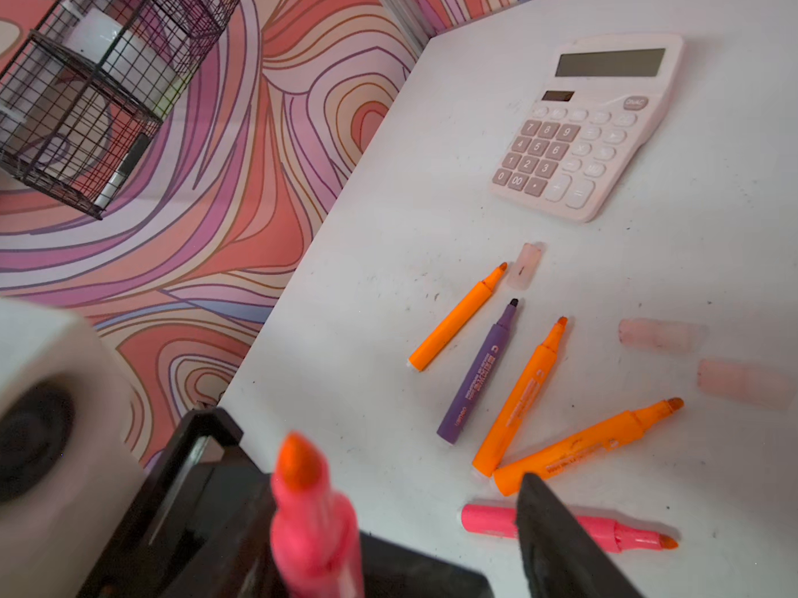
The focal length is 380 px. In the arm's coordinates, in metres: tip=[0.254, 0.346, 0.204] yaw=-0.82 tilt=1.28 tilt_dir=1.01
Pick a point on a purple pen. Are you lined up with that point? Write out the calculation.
Purple pen: pixel (495, 342)
Where the gripper would land if it went straight down: (613, 566)
Offset right in the picture ≈ -0.034 m
Offset up in the picture ≈ 0.137 m
Picture right, in the arm's axes = (cos(yaw), sin(yaw)) = (cos(-0.82), sin(-0.82)) = (0.682, -0.731)
Picture up, in the arm's axes = (-sin(yaw), cos(yaw)) = (0.731, 0.682)
Move = offset right × picture right + offset up × picture up = -0.034 × (0.682, -0.731) + 0.137 × (0.731, 0.682) = (0.077, 0.118) m
Goal = tip + move = (0.254, 0.346) + (0.077, 0.118) = (0.331, 0.464) m
Distance to move = √(0.077² + 0.118²) = 0.141 m
Lined up (within 0.02 m)? 0.141 ≥ 0.02, so no
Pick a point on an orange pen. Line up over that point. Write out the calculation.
Orange pen: pixel (529, 385)
Where the gripper would land if it went straight down: (613, 566)
Offset right in the picture ≈ -0.015 m
Offset up in the picture ≈ 0.098 m
Picture right, in the arm's axes = (cos(yaw), sin(yaw)) = (cos(-0.82), sin(-0.82)) = (0.682, -0.731)
Picture up, in the arm's axes = (-sin(yaw), cos(yaw)) = (0.731, 0.682)
Move = offset right × picture right + offset up × picture up = -0.015 × (0.682, -0.731) + 0.098 × (0.731, 0.682) = (0.061, 0.078) m
Goal = tip + move = (0.254, 0.346) + (0.061, 0.078) = (0.315, 0.424) m
Distance to move = √(0.061² + 0.078²) = 0.099 m
Already lined up (within 0.02 m)? 0.099 ≥ 0.02, so no
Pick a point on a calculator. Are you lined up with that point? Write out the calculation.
Calculator: pixel (598, 111)
Where the gripper would land if it went straight down: (613, 566)
Offset right in the picture ≈ 0.104 m (as if seen from straight overhead; perspective puts the point's pixel left of the landing spot)
Offset up in the picture ≈ 0.284 m
Picture right, in the arm's axes = (cos(yaw), sin(yaw)) = (cos(-0.82), sin(-0.82)) = (0.682, -0.731)
Picture up, in the arm's axes = (-sin(yaw), cos(yaw)) = (0.731, 0.682)
Move = offset right × picture right + offset up × picture up = 0.104 × (0.682, -0.731) + 0.284 × (0.731, 0.682) = (0.279, 0.118) m
Goal = tip + move = (0.254, 0.346) + (0.279, 0.118) = (0.533, 0.464) m
Distance to move = √(0.279² + 0.118²) = 0.303 m
Lined up (within 0.02 m)? 0.303 ≥ 0.02, so no
